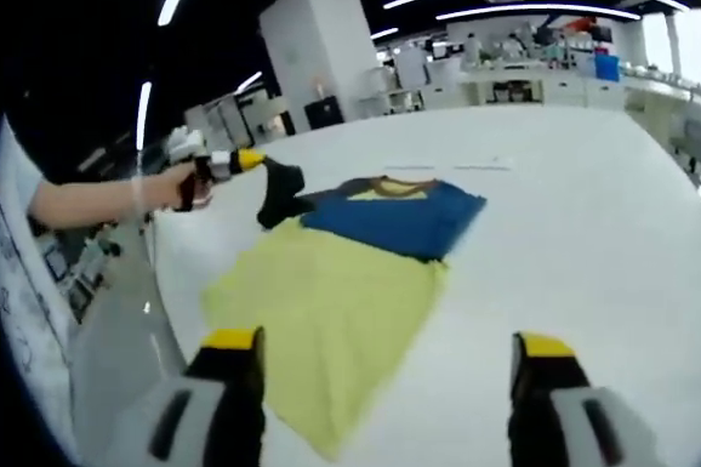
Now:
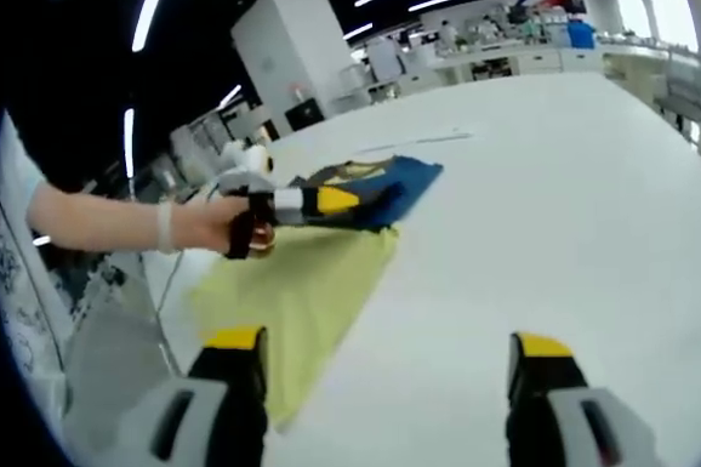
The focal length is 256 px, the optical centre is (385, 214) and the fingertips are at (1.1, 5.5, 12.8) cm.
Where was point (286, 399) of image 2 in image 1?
[335, 428]
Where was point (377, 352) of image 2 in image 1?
[432, 387]
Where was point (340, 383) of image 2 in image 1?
[390, 416]
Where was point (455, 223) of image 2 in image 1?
[502, 263]
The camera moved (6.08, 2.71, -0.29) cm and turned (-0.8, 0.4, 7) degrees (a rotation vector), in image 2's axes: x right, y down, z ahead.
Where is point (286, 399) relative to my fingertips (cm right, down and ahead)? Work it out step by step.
In image 1: (335, 428)
Lens distortion: too large to triangulate
Estimated depth ≈ 16.1 cm
Right of the camera ≈ -8.3 cm
Down from the camera ≈ 15.5 cm
Offset = (right, down, depth) − fingertips = (-8.3, 15.5, 16.1) − (1.1, 5.5, 12.8) = (-9.4, 10.0, 3.3) cm
Between the fingers? no
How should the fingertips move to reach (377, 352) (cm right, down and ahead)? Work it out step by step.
In image 1: (432, 387)
Lens distortion: too large to triangulate
Estimated depth ≈ 18.0 cm
Right of the camera ≈ -0.6 cm
Down from the camera ≈ 10.8 cm
Offset = (right, down, depth) − fingertips = (-0.6, 10.8, 18.0) − (1.1, 5.5, 12.8) = (-1.7, 5.3, 5.2) cm
Between the fingers? no
